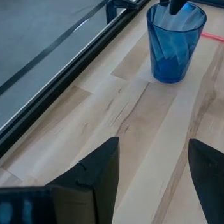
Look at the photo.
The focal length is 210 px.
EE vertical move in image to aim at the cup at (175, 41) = up
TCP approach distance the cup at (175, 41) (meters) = 0.229
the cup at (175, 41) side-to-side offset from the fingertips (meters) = 0.045 right
